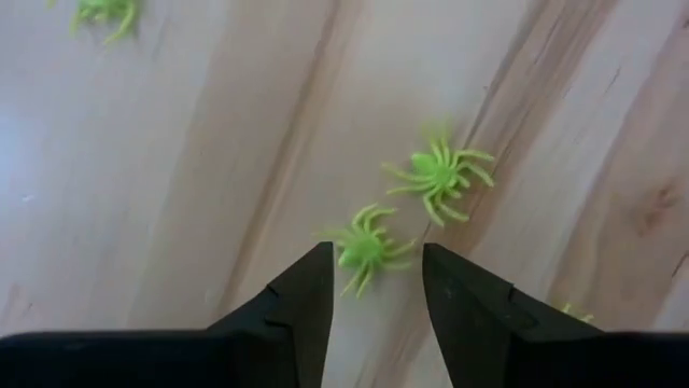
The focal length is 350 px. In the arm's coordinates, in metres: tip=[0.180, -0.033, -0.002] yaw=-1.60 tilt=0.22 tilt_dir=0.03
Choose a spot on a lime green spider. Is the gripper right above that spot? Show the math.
Lime green spider: pixel (369, 254)
Going straight down, the gripper lands at: (378, 250)
Error right in the image ≈ -0.003 m
Error up in the image ≈ -0.001 m
Image right, in the arm's axes = (cos(yaw), sin(yaw)) = (cos(-1.60), sin(-1.60)) = (-0.029, -1.000)
Image up, in the arm's axes = (-sin(yaw), cos(yaw)) = (1.000, -0.029)
Move = error right × image right + error up × image up = -0.003 × (-0.029, -1.000) + (-0.001) × (1.000, -0.029) = (-0.001, 0.003) m
Target = tip + move = (0.180, -0.033) + (-0.001, 0.003) = (0.179, -0.030) m
Length of the move = √((-0.001)² + 0.003²) = 0.003 m
Lined up (within 0.02 m)? 0.003 < 0.02, so yes
